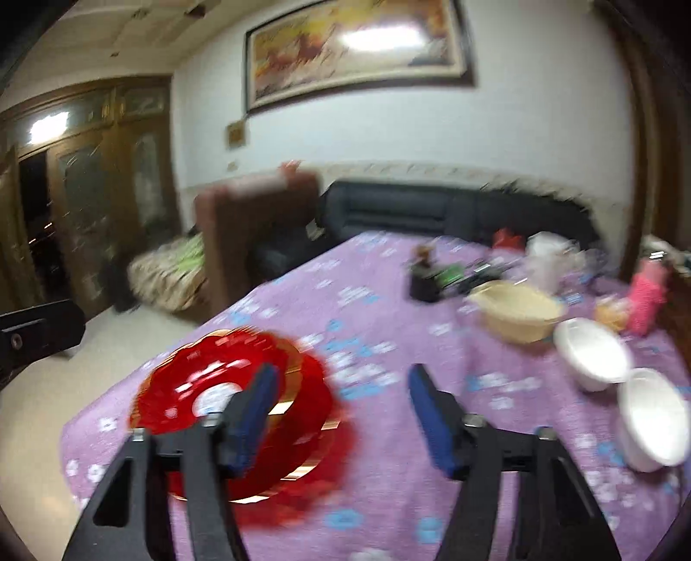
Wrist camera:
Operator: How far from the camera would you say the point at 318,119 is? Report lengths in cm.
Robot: 164.5 cm
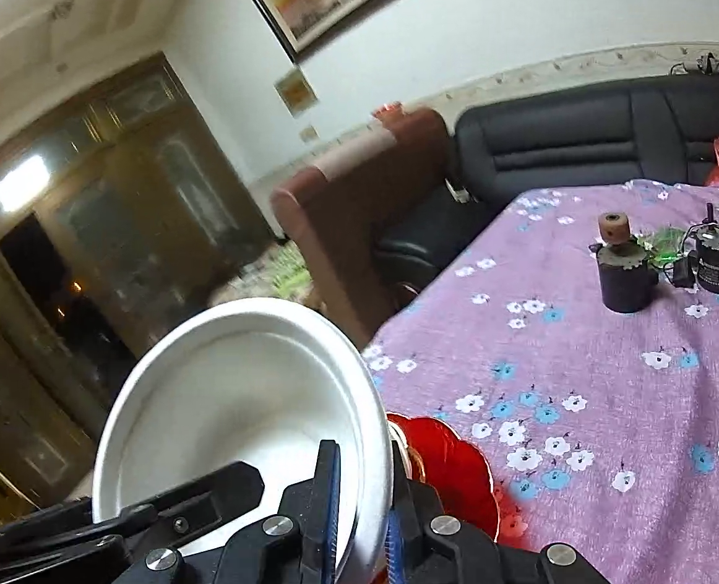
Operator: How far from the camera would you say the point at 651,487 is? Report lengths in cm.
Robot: 16.8 cm
